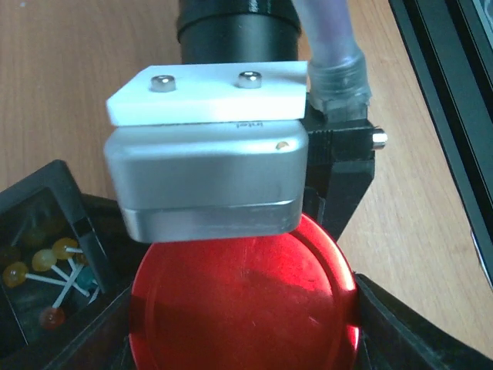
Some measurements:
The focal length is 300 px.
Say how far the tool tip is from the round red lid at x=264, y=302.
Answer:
around 14 millimeters
